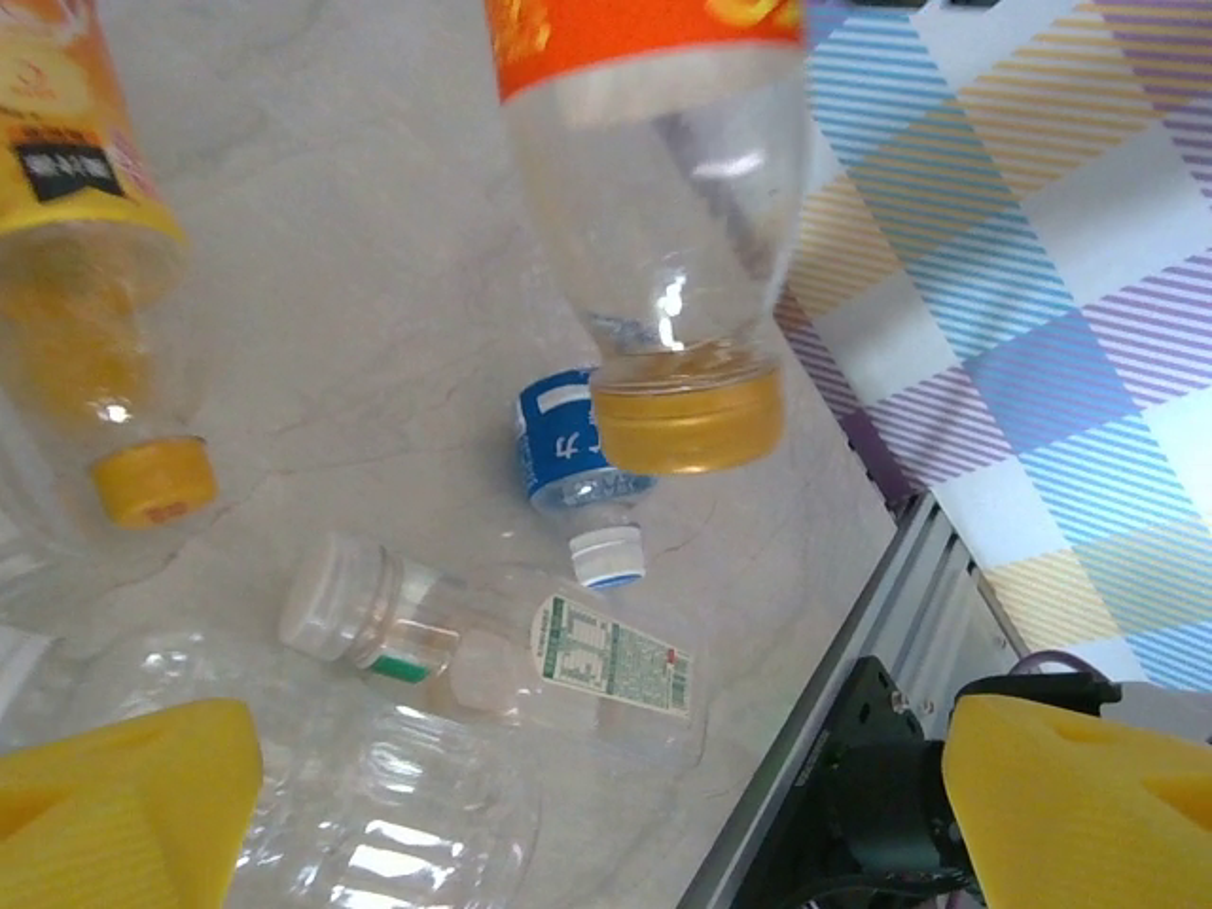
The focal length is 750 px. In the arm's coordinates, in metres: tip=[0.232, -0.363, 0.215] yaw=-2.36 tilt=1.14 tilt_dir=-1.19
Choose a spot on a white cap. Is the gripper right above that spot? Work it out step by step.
White cap: at (608, 557)
Where the gripper would land: (182, 830)
Error right in the image ≈ 0.129 m
Error up in the image ≈ 0.106 m
Image right, in the arm's axes = (cos(yaw), sin(yaw)) = (cos(-2.36), sin(-2.36)) = (-0.710, -0.704)
Image up, in the arm's axes = (-sin(yaw), cos(yaw)) = (0.704, -0.710)
Move = error right × image right + error up × image up = 0.129 × (-0.710, -0.704) + 0.106 × (0.704, -0.710) = (-0.017, -0.166) m
Target = tip + move = (0.232, -0.363) + (-0.017, -0.166) = (0.215, -0.529) m
Distance to move = √((-0.017)² + (-0.166)²) = 0.167 m
Lined up (within 0.02 m)? 0.167 ≥ 0.02, so no
